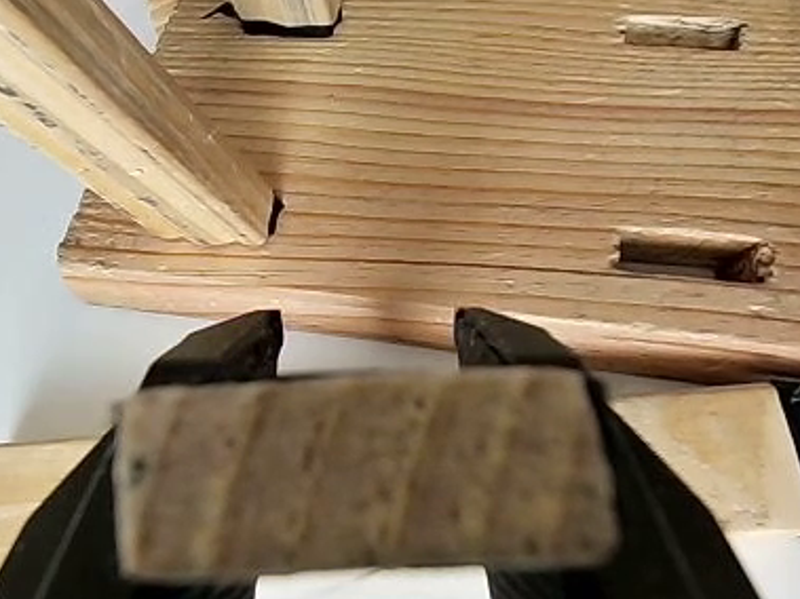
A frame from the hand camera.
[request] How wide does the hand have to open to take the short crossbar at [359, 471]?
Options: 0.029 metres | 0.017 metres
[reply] 0.017 metres
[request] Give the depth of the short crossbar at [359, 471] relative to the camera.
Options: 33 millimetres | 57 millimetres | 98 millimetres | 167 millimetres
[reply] 57 millimetres
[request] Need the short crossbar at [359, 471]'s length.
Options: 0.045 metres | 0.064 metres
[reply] 0.045 metres
